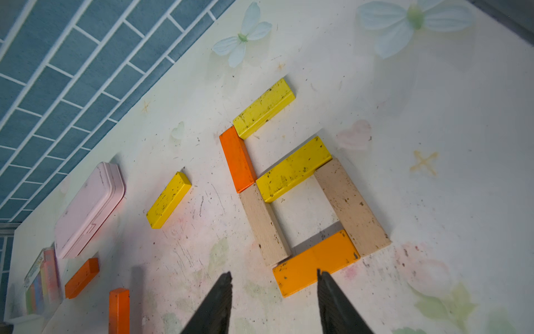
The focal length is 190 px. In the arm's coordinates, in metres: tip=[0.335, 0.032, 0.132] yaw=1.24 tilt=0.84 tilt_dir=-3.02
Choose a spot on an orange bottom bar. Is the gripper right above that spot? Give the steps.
Orange bottom bar: pixel (315, 263)
Going straight down, the gripper lands at: (318, 255)
Error right in the picture ≈ -0.004 m
Error up in the picture ≈ -0.008 m
Picture right, in the arm's axes = (cos(yaw), sin(yaw)) = (cos(1.24), sin(1.24)) = (0.325, 0.946)
Picture up, in the arm's axes = (-sin(yaw), cos(yaw)) = (-0.946, 0.325)
Move = error right · picture right + error up · picture up = -0.004 · (0.325, 0.946) + (-0.008) · (-0.946, 0.325) = (0.006, -0.006) m
Target = tip + move = (0.335, 0.032) + (0.006, -0.006) = (0.341, 0.026) m
Distance to move = √(0.006² + (-0.006)²) = 0.008 m
Lined up (within 0.02 m)? 0.008 < 0.02, so yes
